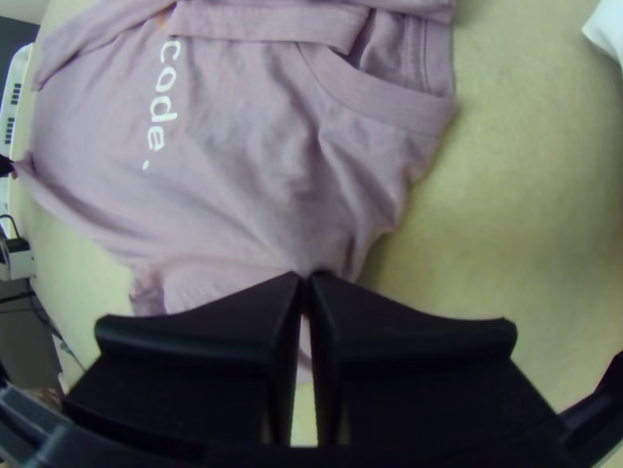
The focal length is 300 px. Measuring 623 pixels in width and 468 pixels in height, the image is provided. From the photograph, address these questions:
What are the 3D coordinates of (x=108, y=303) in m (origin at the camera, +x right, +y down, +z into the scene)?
(-0.212, 0.081, 0.256)

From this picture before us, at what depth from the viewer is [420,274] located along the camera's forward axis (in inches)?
5.51

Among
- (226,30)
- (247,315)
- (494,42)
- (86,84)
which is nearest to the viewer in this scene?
(247,315)

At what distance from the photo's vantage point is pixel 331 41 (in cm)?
12.2

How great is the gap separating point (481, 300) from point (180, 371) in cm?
13.9

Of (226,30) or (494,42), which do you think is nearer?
(494,42)

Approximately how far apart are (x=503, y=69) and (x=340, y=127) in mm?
90

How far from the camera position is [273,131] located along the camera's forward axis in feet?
0.47

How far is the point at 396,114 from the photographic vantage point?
0.12 m

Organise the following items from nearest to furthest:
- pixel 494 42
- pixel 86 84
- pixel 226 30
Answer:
pixel 494 42 → pixel 226 30 → pixel 86 84

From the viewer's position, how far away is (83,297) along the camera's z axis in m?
0.28

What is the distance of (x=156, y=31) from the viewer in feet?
0.58

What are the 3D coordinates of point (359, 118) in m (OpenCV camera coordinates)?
(0.022, -0.052, 0.127)

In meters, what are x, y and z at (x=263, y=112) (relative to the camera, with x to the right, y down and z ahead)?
(-0.025, -0.063, 0.146)

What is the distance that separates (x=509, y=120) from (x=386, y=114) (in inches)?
2.45

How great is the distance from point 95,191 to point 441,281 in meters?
0.28

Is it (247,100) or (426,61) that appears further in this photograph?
(247,100)

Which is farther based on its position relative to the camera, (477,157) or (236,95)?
(236,95)

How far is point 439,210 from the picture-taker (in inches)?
5.19

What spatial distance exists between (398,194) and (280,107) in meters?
0.07

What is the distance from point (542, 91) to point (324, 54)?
11.4 centimetres

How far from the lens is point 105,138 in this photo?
8.19 inches

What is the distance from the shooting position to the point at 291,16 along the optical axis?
0.428ft
